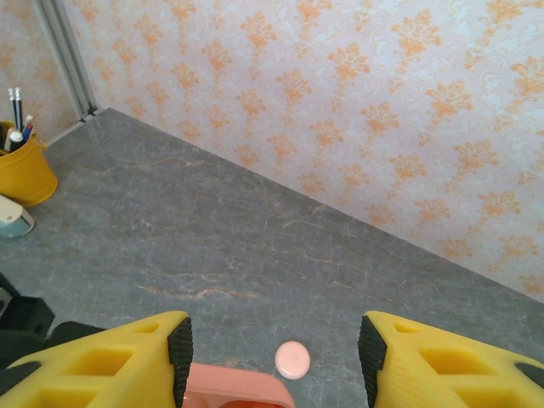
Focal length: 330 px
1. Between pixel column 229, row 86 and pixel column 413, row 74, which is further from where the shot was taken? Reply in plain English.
Of pixel column 413, row 74 and pixel column 229, row 86, the camera is farther from pixel column 229, row 86.
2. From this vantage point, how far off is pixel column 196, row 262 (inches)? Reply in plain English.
The camera sees pixel column 196, row 262 at a depth of 21.8 in.
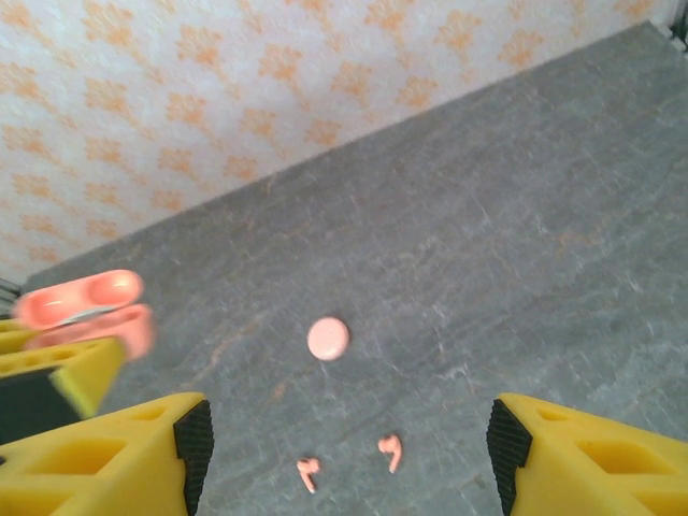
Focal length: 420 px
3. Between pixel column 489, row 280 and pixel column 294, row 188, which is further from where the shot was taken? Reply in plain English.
Of pixel column 294, row 188 and pixel column 489, row 280, the camera is farther from pixel column 294, row 188.
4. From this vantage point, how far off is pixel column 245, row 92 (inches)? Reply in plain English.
The camera sees pixel column 245, row 92 at a depth of 21.5 in.
